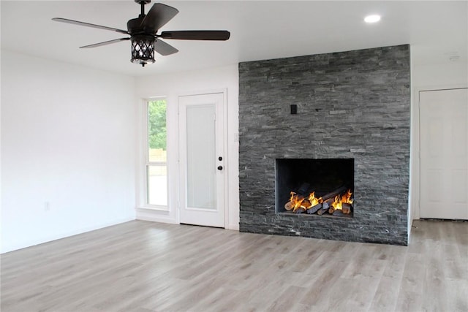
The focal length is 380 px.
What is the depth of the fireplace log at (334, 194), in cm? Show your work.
Opposite edges: (322, 199), (346, 187)
Real size ≈ 38.0 cm
Apparent size = √((346 - 322)² + (199 - 187)²) = 27 px
Depth = focal length · real size / apparent size = 380 · 38.0 / 27 = 534.8 cm
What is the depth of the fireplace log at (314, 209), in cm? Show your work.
Opposite edges: (306, 211), (322, 204)
Real size ≈ 24.6 cm
Apparent size = √((322 - 306)² + (211 - 204)²) = 17 px
Depth = focal length · real size / apparent size = 380 · 24.6 / 17 = 549.9 cm
